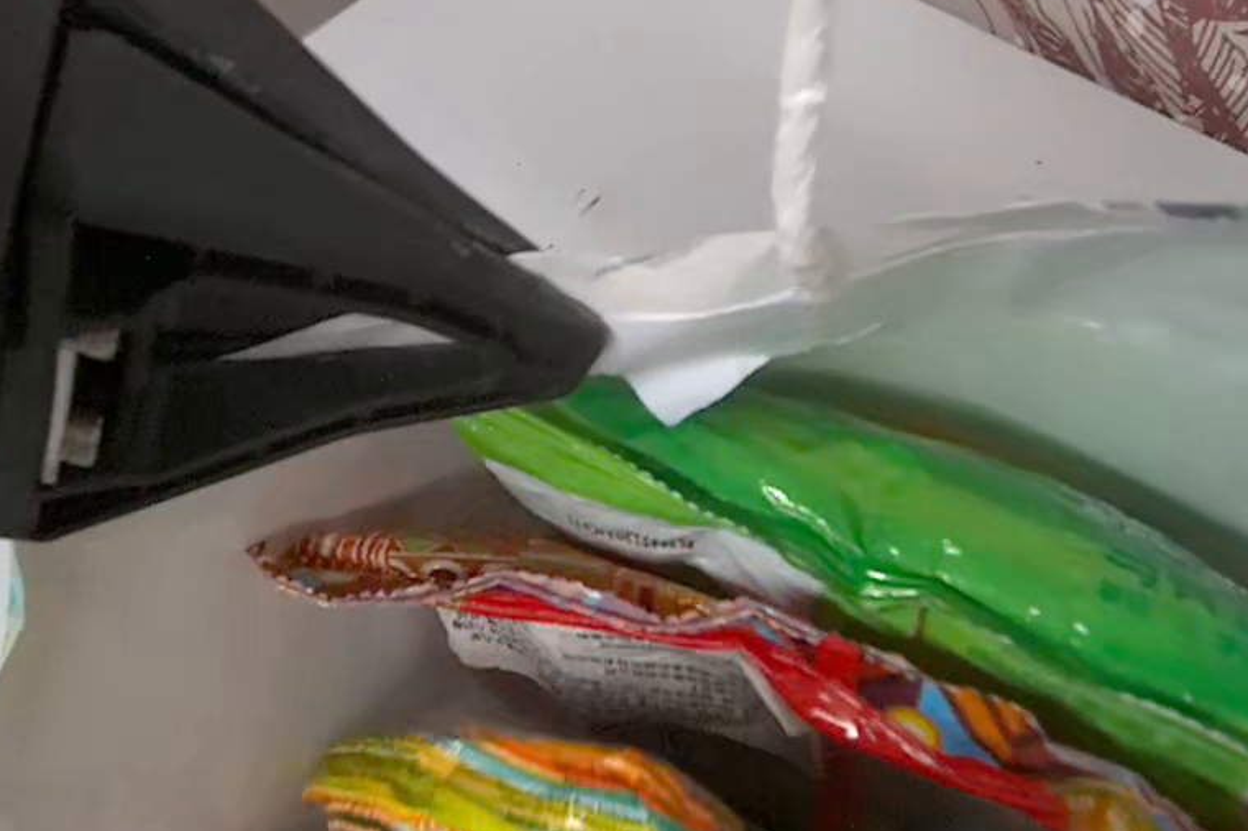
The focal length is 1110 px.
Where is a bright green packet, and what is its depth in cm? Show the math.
Pixel: (969, 562)
Edges: (998, 685), (1087, 496)
Size in pixels = √((1087 − 998)² + (685 − 496)²) = 209 px
True size ≈ 3.1 cm
Depth = focal length × true size / size in pixels = 1110 × 3.1 / 209 = 16.5 cm
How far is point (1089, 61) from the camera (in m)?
0.570
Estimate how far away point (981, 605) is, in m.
0.171
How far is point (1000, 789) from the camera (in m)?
0.170
